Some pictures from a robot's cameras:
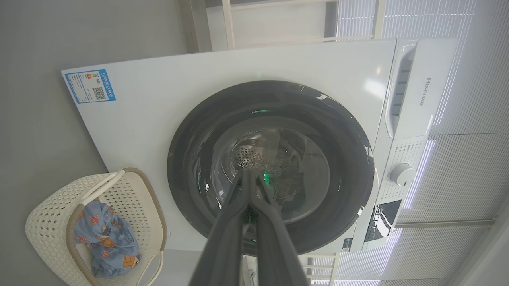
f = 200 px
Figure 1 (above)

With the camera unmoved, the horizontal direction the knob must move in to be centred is left.
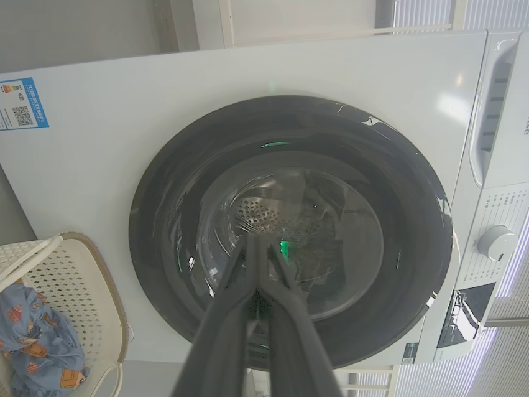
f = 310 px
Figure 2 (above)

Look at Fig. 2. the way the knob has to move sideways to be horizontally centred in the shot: left.
